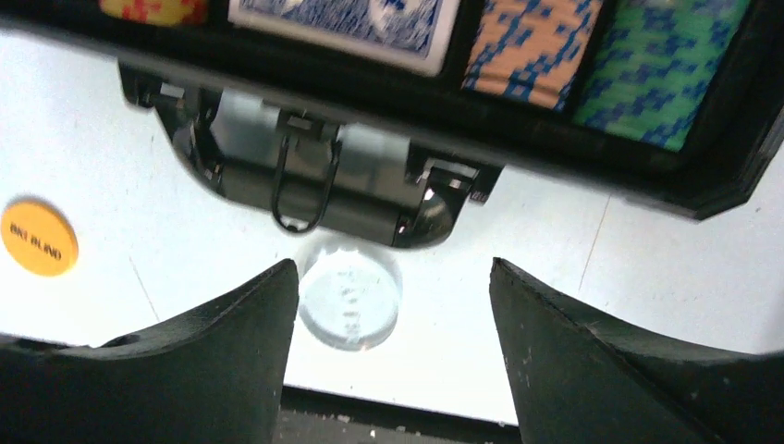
1. what's the side-to-side gap from the fingers to the yellow button
left 21.8 cm
2. With 10 cm more along my pointing direction, would I still be short of the yellow button? Write 1 for yes and 0 for no.
0
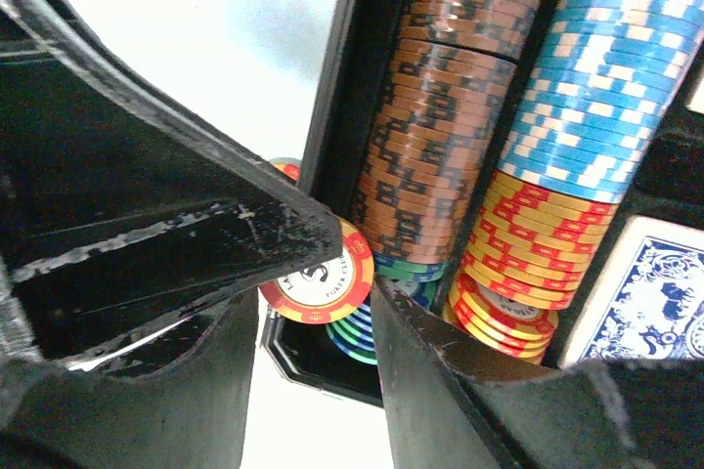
3. what's the side-to-side gap from the fingers to the blue-backed card deck at x=652, y=317
right 12.3 cm
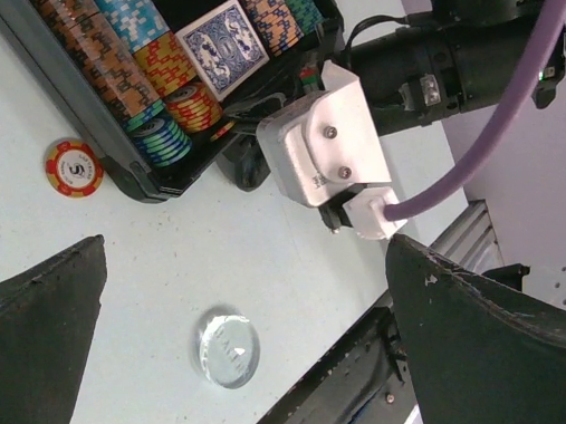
4. what's the side-to-side gap from the fingers to the blue-backed card deck
left 2.3 cm
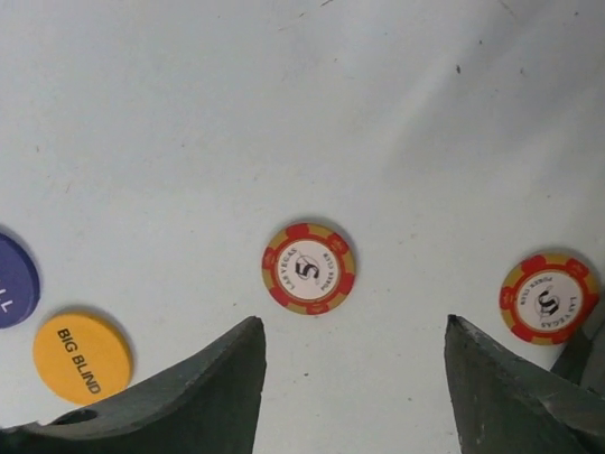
5. what's the side-to-side gap from the fingers to the chip at x=307, y=257
left 2.0 cm
